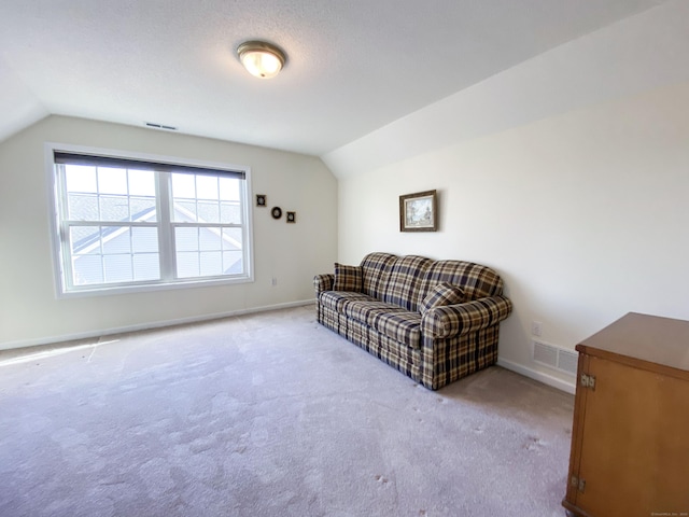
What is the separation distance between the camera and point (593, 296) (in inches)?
82.0

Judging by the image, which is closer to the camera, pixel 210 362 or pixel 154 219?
pixel 210 362

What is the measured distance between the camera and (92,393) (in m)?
2.14

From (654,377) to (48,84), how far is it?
4.17 m

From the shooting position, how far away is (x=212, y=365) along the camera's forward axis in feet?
8.55

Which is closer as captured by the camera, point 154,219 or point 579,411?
point 579,411

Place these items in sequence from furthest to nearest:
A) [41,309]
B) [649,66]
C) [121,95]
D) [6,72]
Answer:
[41,309] > [121,95] > [6,72] > [649,66]

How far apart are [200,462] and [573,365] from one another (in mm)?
2575

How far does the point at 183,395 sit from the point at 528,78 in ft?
11.3

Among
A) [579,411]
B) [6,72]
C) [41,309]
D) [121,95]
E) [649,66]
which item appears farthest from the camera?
[41,309]

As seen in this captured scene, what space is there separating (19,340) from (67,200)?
1.54m

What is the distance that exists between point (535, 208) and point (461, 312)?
43.1 inches

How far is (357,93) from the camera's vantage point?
250 cm

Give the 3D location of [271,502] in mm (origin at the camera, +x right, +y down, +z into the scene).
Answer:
(-324, 1088, 1281)

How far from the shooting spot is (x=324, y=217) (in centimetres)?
480

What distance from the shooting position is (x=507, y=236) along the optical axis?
258 centimetres

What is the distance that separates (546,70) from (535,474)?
2.50 meters

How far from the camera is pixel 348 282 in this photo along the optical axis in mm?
3703

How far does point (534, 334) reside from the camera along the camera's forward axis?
7.90ft

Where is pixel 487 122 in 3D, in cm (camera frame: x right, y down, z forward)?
(128, -122, 258)

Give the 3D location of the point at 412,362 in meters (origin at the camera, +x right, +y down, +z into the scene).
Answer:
(0.55, 0.84, 2.33)

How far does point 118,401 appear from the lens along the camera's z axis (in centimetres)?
205

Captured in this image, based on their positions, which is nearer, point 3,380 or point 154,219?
point 3,380
